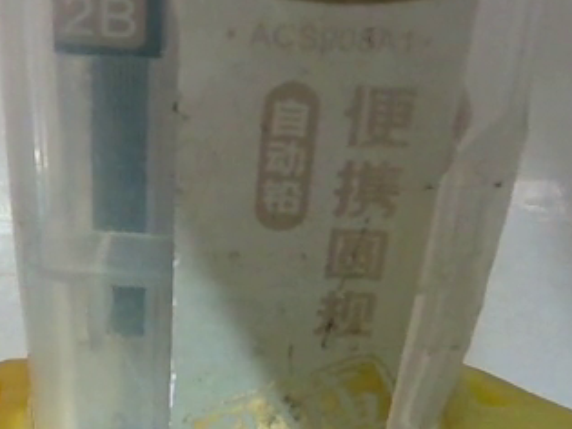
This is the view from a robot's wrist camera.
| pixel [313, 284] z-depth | 7.2 cm |
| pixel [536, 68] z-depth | 14.3 cm |
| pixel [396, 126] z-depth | 6.6 cm |
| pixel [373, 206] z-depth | 6.9 cm |
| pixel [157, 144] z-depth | 6.6 cm |
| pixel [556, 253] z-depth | 16.2 cm |
